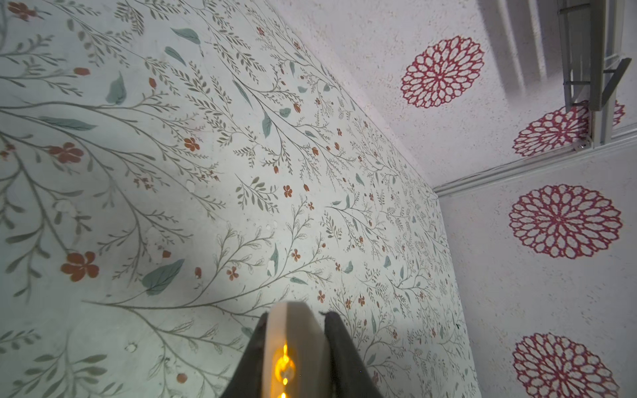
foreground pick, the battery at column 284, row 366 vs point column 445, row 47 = The battery at column 284, row 366.
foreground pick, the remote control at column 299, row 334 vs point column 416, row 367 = The remote control at column 299, row 334.
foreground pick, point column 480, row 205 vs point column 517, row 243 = Point column 517, row 243.
